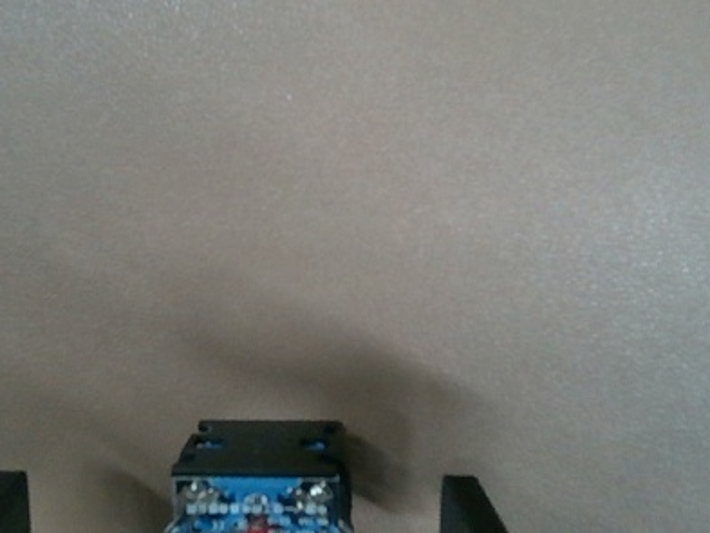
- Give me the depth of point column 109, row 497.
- Approximately 0.163 metres.
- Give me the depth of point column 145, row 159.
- Approximately 0.149 metres.
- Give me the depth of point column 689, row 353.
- Approximately 0.158 metres.
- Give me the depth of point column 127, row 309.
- Approximately 0.155 metres.
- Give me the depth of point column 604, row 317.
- Approximately 0.156 metres.
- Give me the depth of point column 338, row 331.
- Approximately 0.156 metres.
